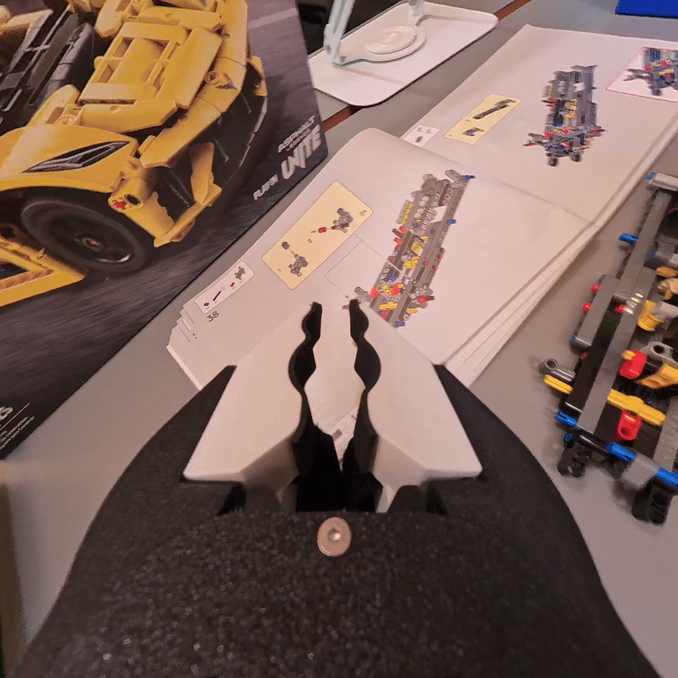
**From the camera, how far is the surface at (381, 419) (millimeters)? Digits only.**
76

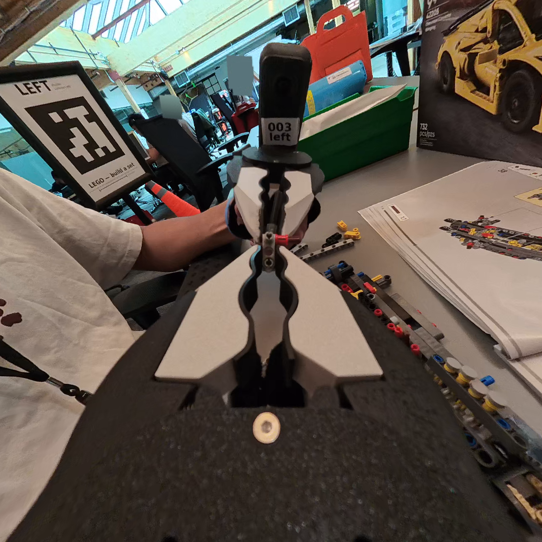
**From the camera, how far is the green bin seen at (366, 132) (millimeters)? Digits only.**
434

